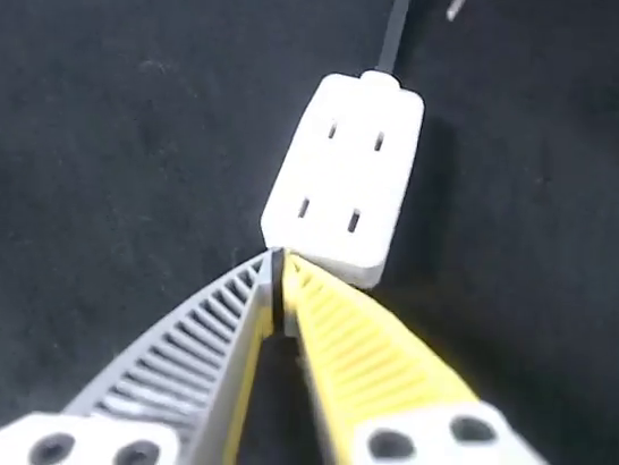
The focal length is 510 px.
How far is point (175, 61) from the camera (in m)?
0.174
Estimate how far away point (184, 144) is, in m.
0.159
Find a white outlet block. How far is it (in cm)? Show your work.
Pixel: (346, 176)
Edge pixels: (288, 149), (405, 191)
Size in pixels = √((405 − 288)² + (191 − 149)²) = 124 px
True size ≈ 3.3 cm
Depth = focal length × true size / size in pixels = 510 × 3.3 / 124 = 13.6 cm
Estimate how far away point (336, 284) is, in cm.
11.5
